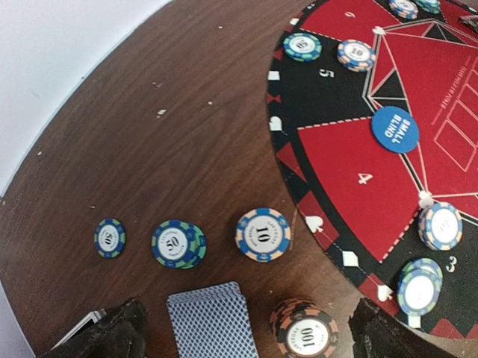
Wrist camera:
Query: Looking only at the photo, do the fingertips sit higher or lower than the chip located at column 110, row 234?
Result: lower
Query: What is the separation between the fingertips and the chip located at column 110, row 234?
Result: 18.7 cm
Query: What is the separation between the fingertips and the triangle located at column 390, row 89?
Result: 24.3 cm
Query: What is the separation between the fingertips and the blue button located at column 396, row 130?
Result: 20.2 cm
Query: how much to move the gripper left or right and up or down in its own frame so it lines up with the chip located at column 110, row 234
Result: left 13.7 cm / down 4.8 cm
